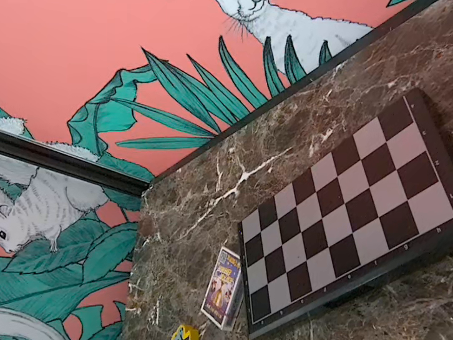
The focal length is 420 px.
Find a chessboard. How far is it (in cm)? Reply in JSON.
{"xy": [377, 209], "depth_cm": 39.6}
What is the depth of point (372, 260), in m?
0.385
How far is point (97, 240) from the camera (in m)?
0.863
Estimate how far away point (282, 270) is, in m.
0.471
